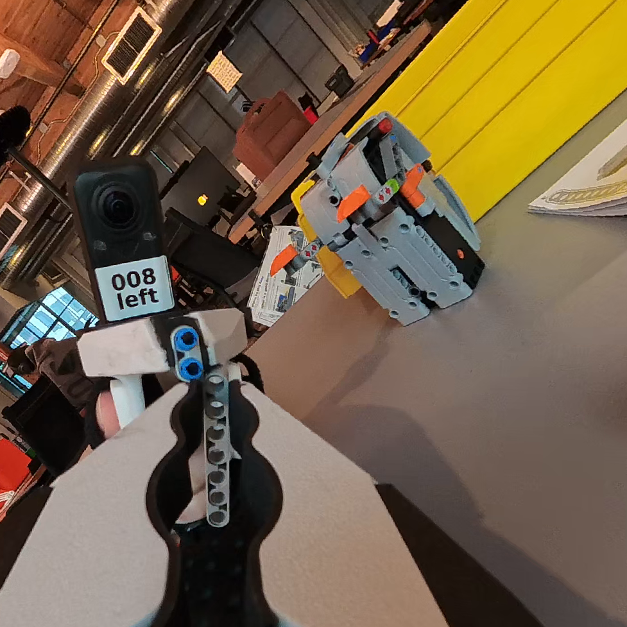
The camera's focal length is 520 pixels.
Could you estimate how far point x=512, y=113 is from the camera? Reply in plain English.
The depth is 42.3 centimetres.
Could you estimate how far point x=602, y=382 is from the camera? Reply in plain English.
The depth is 21.8 centimetres.
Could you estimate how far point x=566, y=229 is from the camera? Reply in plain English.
The depth is 33.6 centimetres.
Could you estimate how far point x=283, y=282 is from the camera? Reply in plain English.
The depth is 165.1 centimetres.
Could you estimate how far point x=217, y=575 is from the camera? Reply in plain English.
The depth is 25.6 centimetres.
